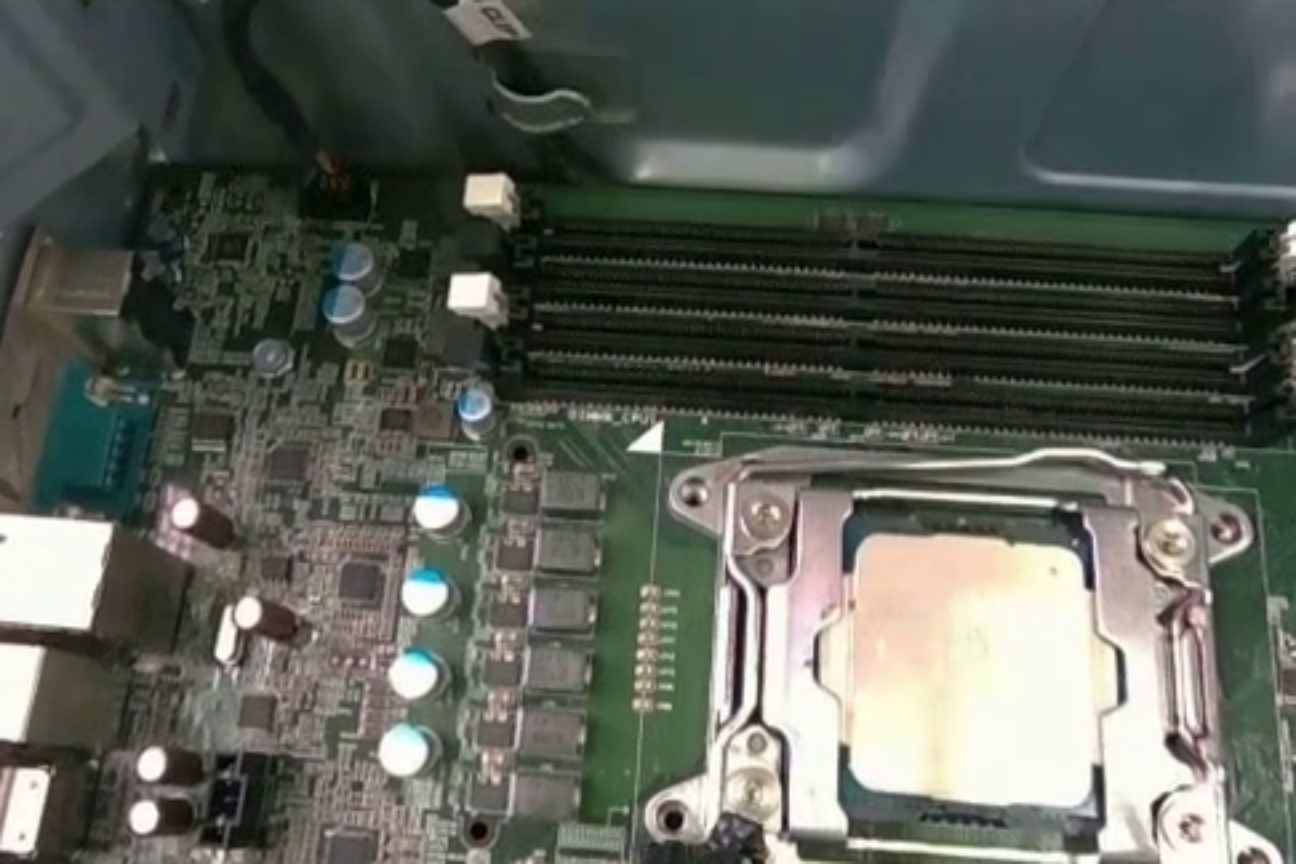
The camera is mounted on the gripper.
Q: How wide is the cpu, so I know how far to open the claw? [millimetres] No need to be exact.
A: 44 mm
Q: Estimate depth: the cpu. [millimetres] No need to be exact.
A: 174 mm
